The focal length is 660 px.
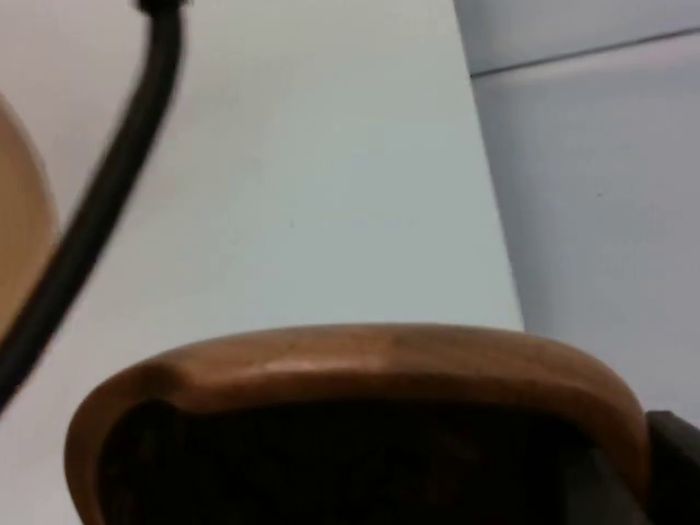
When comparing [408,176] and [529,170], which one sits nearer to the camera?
[408,176]

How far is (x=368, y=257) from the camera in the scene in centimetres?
48.3

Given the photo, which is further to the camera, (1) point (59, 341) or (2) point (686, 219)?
(2) point (686, 219)

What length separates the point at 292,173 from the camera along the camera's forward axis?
431mm

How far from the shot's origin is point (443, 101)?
0.529 metres

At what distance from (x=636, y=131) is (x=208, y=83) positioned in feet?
1.038

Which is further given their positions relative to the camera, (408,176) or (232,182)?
(408,176)

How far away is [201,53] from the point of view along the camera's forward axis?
0.382 m

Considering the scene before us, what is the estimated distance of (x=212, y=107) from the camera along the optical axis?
389 millimetres

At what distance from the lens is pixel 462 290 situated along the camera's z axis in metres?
0.562

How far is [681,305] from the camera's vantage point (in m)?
0.537

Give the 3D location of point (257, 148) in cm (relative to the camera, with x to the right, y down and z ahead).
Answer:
(-5.6, -8.2, 41.1)

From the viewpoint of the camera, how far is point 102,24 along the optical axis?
0.341 metres

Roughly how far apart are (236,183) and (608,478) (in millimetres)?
338

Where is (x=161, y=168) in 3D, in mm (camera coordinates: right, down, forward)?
(-103, -62, 369)

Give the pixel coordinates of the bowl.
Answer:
[16,219]

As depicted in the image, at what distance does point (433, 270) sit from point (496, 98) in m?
0.163

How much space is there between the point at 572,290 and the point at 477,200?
0.414 feet
